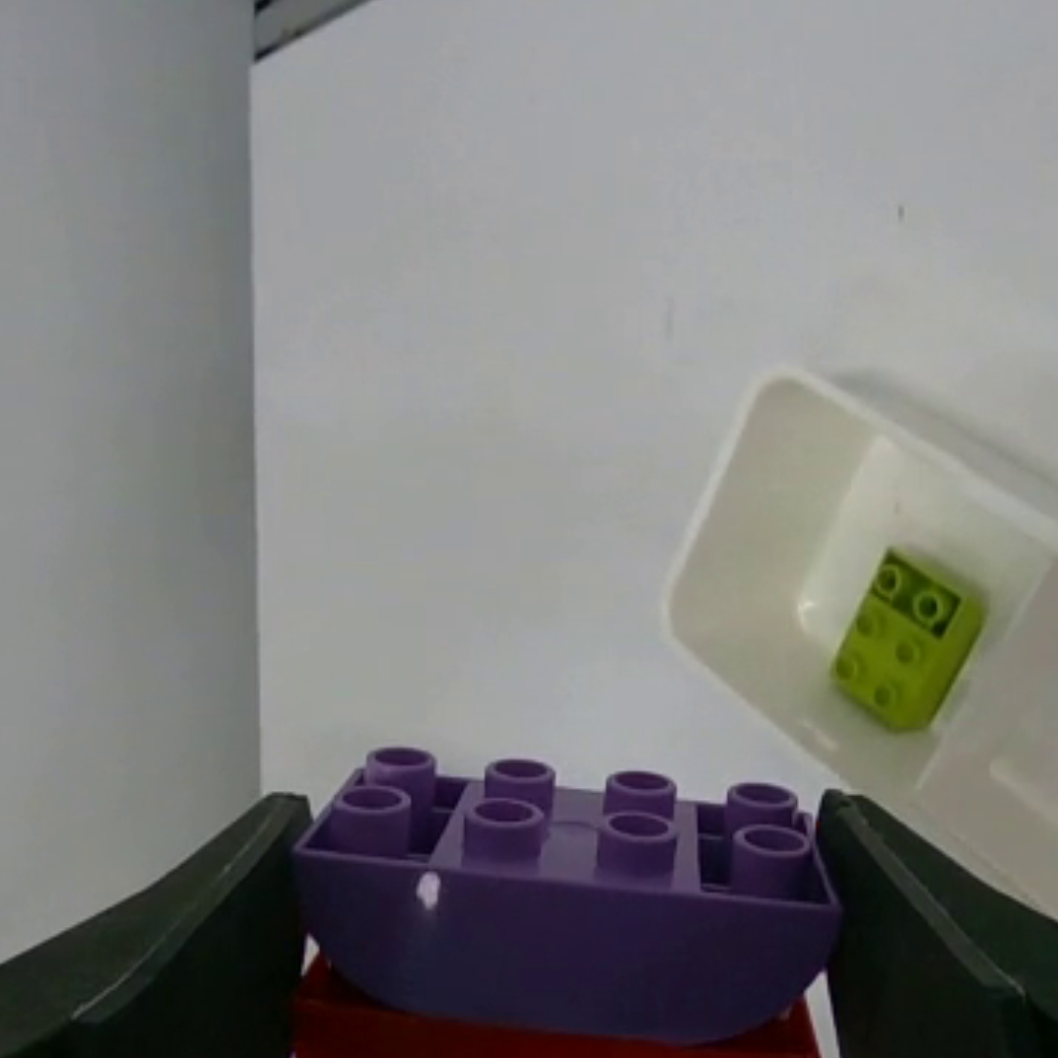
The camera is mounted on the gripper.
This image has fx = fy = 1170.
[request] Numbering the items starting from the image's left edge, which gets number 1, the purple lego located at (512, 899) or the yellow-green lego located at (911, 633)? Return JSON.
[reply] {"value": "the purple lego"}
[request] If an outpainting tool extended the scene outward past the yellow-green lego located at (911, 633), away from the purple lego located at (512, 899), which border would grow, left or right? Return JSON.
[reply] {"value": "right"}
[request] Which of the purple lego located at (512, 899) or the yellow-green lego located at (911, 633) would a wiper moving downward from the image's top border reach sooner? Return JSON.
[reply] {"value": "the yellow-green lego"}
